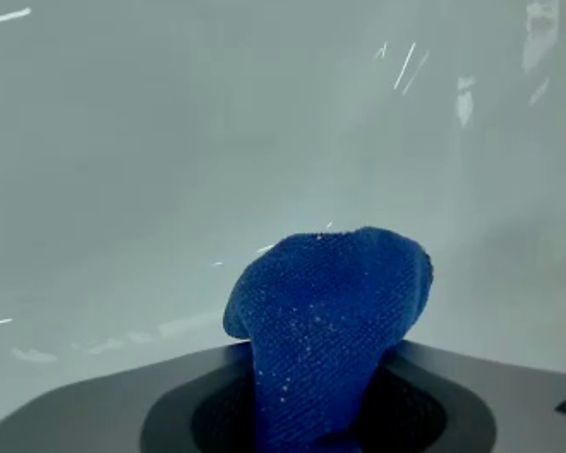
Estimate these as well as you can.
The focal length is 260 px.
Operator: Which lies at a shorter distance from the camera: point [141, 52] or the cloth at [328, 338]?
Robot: Should be the cloth at [328, 338].
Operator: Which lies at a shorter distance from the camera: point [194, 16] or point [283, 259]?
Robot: Should be point [283, 259].
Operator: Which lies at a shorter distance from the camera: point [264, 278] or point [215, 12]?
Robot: Should be point [264, 278].
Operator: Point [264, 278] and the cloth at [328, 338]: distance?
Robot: approx 3.0 centimeters
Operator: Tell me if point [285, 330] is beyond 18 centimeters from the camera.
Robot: no
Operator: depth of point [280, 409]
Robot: That's 7.4 centimeters.
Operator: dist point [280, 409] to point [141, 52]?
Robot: Approximately 23.3 centimeters.
